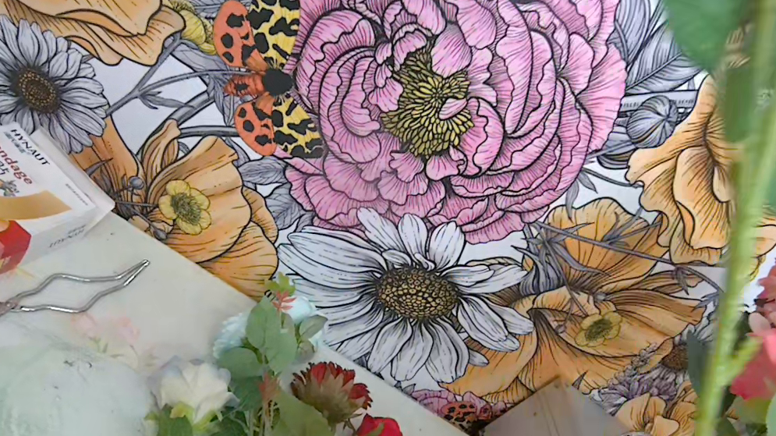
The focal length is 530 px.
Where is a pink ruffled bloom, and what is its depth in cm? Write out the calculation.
Pixel: (460, 69)
Edge pixels: (296, 47), (622, 59)
Apparent size = √((622 - 296)² + (59 - 47)²) = 326 px
True size ≈ 30.4 cm
Distance from the camera = focal length × true size / apparent size = 530 × 30.4 / 326 = 49.4 cm
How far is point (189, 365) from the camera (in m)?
0.451
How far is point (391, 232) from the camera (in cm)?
60.6
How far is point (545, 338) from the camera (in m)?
0.717
